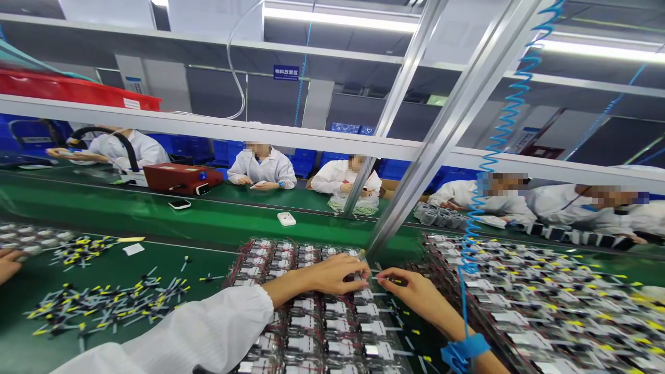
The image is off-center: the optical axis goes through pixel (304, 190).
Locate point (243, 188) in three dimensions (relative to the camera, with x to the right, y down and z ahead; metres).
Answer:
(-0.417, -0.014, 1.112)

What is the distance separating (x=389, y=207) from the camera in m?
0.408

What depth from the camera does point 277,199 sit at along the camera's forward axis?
3.526 ft

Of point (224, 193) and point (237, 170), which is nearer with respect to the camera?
point (224, 193)

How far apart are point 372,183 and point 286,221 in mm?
755

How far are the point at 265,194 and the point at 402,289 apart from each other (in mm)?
952

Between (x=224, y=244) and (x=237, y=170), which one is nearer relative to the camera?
(x=224, y=244)

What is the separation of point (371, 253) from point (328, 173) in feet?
2.481

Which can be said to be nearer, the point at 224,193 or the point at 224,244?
the point at 224,244

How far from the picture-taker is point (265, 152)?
1.106 metres

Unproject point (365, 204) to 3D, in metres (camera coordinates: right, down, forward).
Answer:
(0.352, 0.115, 0.943)

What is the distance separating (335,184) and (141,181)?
1.109 meters

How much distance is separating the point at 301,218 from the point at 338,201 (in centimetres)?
24.8

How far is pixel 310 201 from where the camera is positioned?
3.598 feet

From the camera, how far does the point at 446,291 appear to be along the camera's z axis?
348mm

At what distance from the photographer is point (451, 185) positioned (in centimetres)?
131.1

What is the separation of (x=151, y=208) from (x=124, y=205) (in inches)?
6.85

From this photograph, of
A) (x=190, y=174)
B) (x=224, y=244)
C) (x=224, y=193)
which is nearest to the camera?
(x=224, y=244)

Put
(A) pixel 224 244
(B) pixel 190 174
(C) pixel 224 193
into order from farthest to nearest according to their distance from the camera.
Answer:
(C) pixel 224 193 → (B) pixel 190 174 → (A) pixel 224 244

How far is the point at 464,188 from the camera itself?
1.260m

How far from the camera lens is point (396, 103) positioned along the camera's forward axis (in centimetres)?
54.6

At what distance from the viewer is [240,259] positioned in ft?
1.236

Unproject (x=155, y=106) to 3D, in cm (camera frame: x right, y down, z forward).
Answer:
(-50.5, -37.3, 55.3)
